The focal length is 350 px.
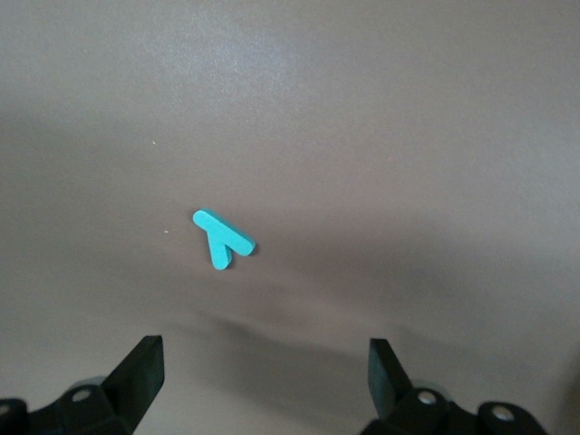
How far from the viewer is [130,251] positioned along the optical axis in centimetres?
19.2

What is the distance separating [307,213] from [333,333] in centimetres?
6.8

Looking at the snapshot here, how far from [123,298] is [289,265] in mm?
97

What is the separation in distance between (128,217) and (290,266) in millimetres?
92

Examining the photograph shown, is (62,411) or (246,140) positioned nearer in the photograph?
(62,411)

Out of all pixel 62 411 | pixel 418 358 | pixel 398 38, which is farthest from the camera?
pixel 418 358

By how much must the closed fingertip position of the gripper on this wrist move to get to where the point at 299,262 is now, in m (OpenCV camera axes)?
(0.015, -0.037, 0.023)

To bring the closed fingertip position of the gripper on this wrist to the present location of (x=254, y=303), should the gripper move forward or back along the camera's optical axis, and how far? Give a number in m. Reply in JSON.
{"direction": "forward", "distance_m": 0.029}

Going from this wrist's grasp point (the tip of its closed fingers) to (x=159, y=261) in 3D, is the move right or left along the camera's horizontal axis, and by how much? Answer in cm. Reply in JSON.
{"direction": "left", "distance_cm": 6.2}

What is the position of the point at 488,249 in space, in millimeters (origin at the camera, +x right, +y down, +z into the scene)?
(101, 16, 179)

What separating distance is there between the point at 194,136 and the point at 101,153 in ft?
0.170

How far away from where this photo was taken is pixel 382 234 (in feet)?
0.596

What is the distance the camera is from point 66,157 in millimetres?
186

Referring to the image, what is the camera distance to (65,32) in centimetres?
17.5

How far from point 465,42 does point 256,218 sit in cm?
13.2

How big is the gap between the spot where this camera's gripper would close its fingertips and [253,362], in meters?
0.043

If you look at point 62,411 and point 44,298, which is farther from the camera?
point 44,298

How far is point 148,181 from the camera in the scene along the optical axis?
0.608ft

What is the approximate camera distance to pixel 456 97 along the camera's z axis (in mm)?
169

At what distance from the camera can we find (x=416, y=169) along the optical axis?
0.175 metres

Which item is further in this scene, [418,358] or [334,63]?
[418,358]

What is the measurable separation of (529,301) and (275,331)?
136 mm

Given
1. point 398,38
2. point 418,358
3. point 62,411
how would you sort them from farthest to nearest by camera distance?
1. point 418,358
2. point 398,38
3. point 62,411

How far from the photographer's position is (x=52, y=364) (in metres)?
0.207

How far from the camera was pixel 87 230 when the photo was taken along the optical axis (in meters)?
0.192

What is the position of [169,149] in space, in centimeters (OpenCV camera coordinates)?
(-6.4, -3.6, 18.2)

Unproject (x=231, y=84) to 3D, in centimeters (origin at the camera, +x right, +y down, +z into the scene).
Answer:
(-3.0, -6.7, 17.4)
